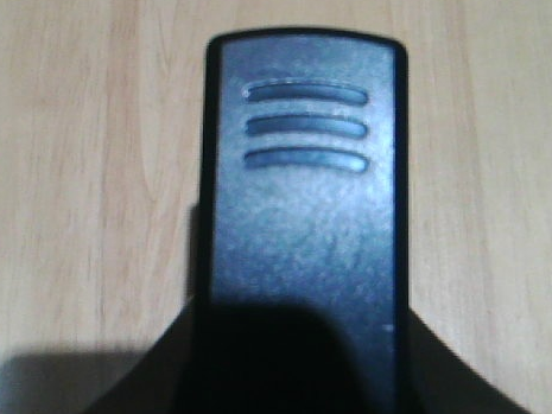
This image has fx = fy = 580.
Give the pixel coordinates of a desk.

(46, 163)

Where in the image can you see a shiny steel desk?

I'd need a view that shows the shiny steel desk, and this one doesn't.

